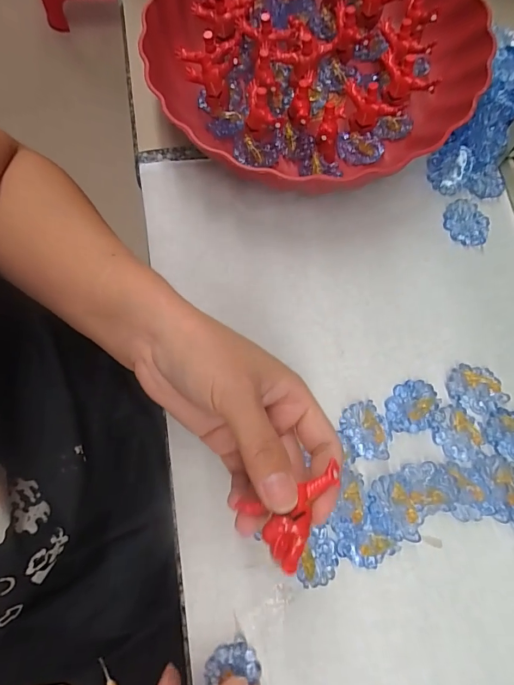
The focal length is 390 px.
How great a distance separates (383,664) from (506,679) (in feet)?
0.229

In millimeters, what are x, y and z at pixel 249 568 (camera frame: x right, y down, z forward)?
(-5, 137, 233)

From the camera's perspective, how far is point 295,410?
19.4 cm

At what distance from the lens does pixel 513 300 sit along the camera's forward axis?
278 millimetres

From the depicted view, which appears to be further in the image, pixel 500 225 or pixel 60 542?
pixel 500 225

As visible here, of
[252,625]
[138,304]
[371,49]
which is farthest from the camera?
[371,49]

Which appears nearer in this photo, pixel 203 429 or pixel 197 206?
pixel 203 429

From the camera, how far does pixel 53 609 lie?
11.63 inches

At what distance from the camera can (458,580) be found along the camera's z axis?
23.3cm

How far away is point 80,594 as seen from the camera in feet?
0.999

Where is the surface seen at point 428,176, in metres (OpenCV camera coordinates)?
(0.133, -0.129, 0.299)

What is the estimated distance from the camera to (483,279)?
28.1 cm

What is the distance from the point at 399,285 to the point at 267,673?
25.8 cm

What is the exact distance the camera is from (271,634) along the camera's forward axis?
0.225 metres

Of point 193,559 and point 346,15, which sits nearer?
point 193,559

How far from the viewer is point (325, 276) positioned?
0.924ft

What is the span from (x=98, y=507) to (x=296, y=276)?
10.04 inches

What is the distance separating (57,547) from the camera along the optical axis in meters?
0.243

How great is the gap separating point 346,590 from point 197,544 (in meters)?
0.093

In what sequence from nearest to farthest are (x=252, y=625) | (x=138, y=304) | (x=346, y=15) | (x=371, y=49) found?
(x=138, y=304) → (x=252, y=625) → (x=346, y=15) → (x=371, y=49)

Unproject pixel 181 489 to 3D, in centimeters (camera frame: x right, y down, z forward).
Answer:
(-4.9, 9.4, 24.7)

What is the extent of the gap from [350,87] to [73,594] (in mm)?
431

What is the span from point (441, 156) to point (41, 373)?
13.61 inches
